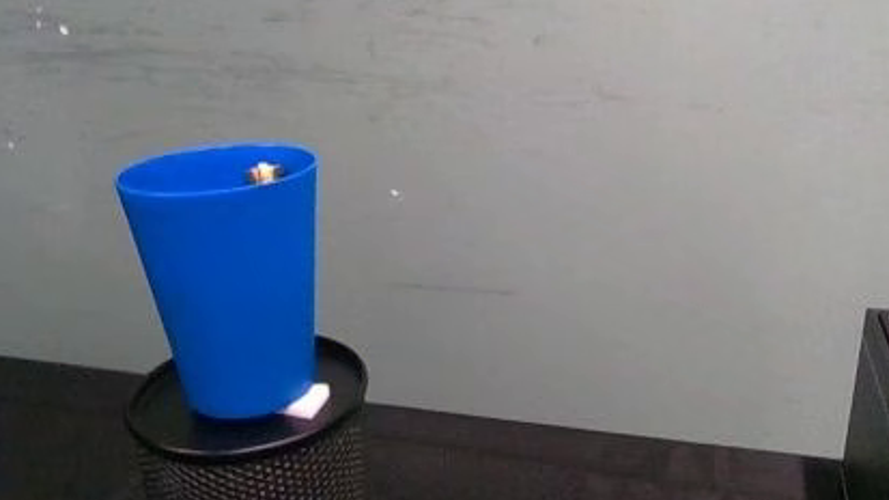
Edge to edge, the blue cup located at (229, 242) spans 5.0 centimeters.
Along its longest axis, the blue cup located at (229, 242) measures 9.4 centimeters.
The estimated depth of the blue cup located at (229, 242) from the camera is 24.9 centimeters.
